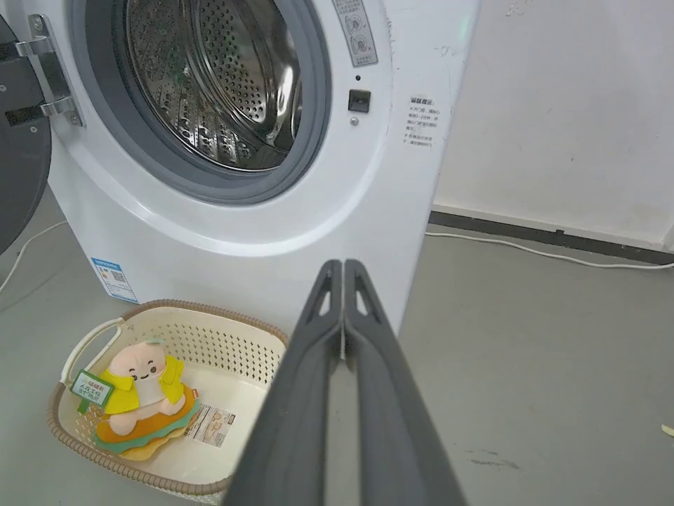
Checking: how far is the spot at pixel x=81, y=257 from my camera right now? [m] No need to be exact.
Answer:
The depth is 0.86 m.
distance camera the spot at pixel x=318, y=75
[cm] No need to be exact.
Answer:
Depth: 35 cm.
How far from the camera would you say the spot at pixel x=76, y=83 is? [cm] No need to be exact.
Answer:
44 cm.
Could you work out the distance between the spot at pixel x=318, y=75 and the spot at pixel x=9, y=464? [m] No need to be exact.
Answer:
It's about 0.72 m.
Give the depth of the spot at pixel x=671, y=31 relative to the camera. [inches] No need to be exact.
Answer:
The camera is 24 in from the spot at pixel x=671, y=31.
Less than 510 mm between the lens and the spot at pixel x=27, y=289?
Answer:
no
